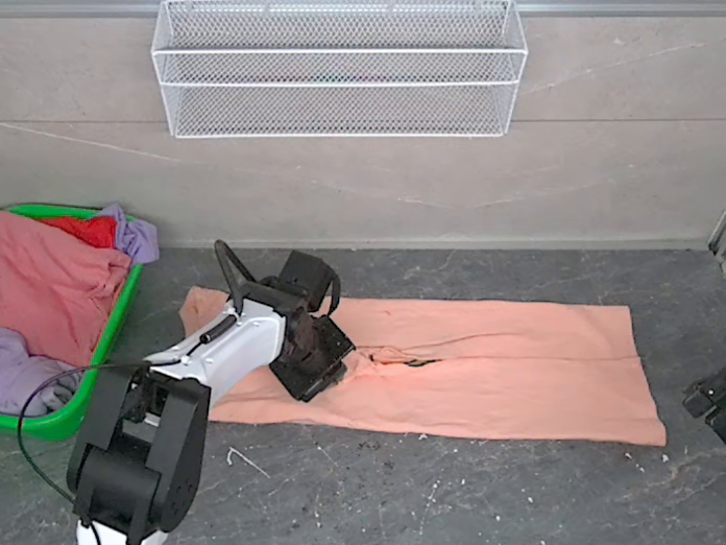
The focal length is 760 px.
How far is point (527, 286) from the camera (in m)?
1.18
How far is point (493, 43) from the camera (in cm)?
93.8
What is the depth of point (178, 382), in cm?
62.6
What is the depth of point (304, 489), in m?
0.96
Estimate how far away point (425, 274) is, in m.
1.20
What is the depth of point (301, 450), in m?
1.00
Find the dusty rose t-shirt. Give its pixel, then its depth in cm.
(59, 286), 106.0 cm
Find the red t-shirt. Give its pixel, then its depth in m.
(96, 231), 1.082 m
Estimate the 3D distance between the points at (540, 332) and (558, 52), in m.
0.39
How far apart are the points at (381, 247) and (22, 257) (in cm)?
54.2
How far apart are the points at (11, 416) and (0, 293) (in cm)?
20.6
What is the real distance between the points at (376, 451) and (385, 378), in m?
0.11
